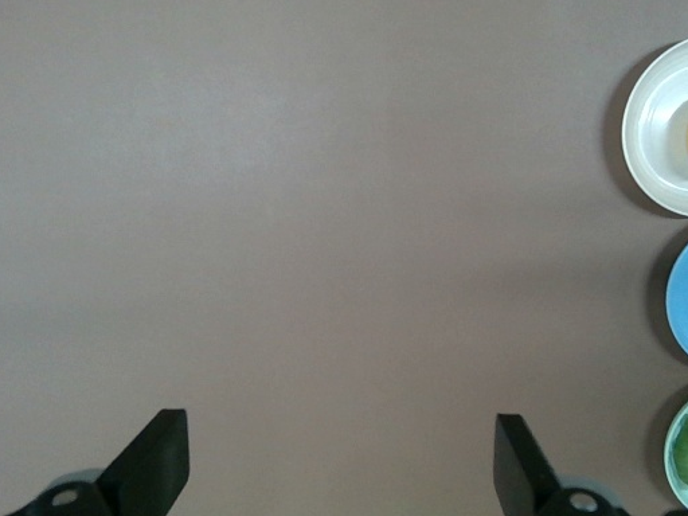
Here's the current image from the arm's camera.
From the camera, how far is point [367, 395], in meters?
0.659 m

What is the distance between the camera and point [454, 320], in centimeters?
63.0 cm

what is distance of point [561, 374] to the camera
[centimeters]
63.0 cm

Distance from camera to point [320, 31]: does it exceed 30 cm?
yes

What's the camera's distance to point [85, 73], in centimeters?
61.6 cm

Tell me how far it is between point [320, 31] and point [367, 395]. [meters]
0.439 m

